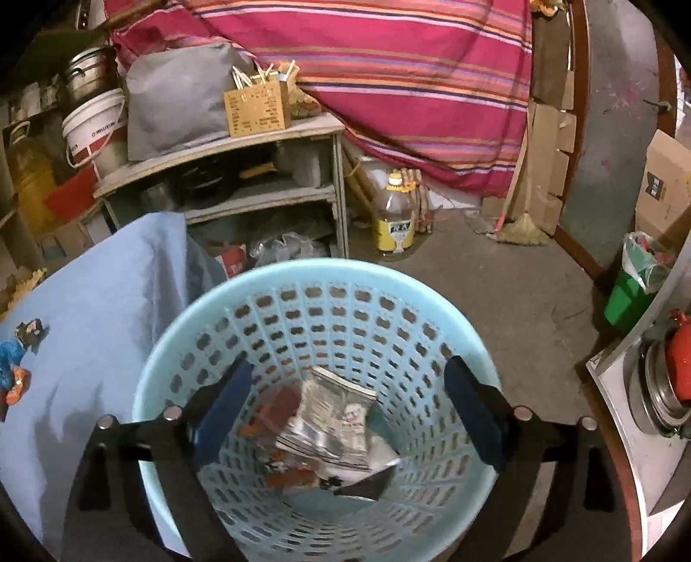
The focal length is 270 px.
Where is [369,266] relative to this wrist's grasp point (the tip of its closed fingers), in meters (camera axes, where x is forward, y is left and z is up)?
(0.097, -0.018, 0.051)

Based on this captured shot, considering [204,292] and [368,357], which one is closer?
[368,357]

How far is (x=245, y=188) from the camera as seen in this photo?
0.748 meters

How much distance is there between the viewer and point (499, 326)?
778 mm

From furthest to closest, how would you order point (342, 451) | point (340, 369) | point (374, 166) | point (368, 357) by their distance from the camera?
point (374, 166), point (340, 369), point (368, 357), point (342, 451)

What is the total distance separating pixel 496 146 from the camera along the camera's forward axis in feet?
3.234

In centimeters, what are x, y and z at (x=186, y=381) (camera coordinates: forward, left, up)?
(18.0, 13.3, -8.1)

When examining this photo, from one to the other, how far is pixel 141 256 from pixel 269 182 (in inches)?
21.30

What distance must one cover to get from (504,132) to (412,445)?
1.321 m

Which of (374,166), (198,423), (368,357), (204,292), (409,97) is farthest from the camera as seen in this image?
(374,166)

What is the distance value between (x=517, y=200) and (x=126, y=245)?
152.1cm

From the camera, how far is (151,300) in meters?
0.237

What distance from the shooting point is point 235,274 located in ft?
2.753

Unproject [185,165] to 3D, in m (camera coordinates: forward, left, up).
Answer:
(0.673, 0.513, 0.375)

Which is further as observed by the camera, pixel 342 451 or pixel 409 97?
pixel 409 97

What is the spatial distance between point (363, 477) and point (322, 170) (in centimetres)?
68.9

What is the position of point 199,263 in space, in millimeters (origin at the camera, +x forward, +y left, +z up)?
(396, 246, 33)

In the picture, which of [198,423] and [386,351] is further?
[386,351]

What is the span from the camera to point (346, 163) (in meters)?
0.890

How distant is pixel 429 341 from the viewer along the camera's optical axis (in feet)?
0.691

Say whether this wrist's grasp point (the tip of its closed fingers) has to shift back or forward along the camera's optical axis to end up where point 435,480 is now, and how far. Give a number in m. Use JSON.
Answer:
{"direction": "forward", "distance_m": 0.020}

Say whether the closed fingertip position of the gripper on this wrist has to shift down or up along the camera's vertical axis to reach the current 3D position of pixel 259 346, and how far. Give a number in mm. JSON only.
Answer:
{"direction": "down", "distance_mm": 27}

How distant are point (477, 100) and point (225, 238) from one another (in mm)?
1165

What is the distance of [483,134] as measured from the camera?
93.9cm

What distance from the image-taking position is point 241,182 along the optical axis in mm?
731

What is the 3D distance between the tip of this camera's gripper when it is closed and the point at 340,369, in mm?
198

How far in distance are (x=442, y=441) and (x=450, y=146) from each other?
1123 millimetres
